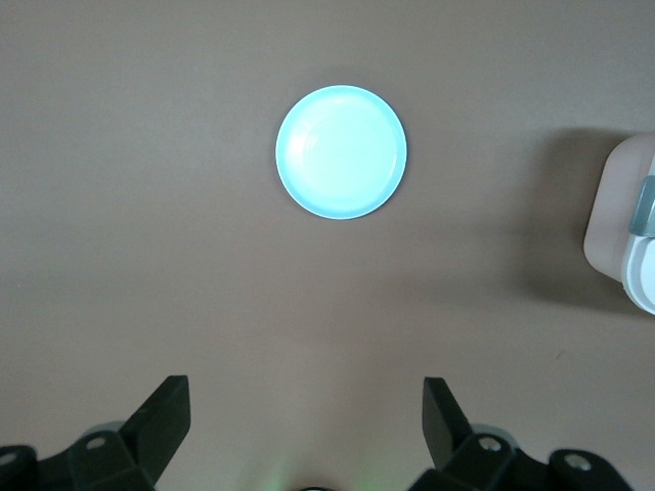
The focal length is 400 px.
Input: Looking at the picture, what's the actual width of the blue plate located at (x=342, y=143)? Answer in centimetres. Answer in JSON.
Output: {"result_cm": 18}
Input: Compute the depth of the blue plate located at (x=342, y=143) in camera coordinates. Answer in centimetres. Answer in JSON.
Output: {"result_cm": 57}
